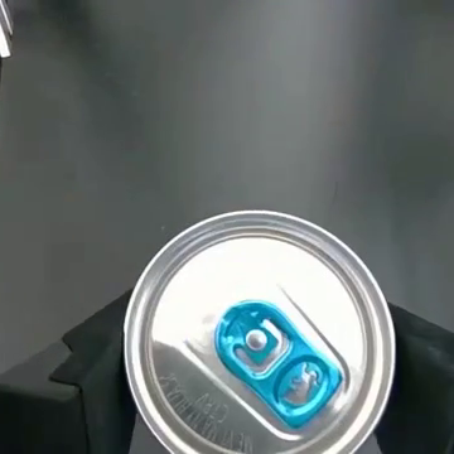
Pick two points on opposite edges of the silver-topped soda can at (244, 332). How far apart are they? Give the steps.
Real span ≈ 5.1 cm
Edge pixels: (125, 332), (392, 332)
Span in pixels = 392 − 125 = 267 px
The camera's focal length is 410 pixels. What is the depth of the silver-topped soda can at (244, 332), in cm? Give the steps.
Distance = focal length × real span / span in pixels = 410 × 5.1 / 267 = 7.8 cm
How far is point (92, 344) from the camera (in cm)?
7.1
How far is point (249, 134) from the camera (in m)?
0.244
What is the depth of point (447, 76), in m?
0.235
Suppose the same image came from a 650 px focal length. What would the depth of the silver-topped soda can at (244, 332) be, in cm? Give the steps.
Distance = focal length × real span / span in pixels = 650 × 5.1 / 267 = 12.4 cm
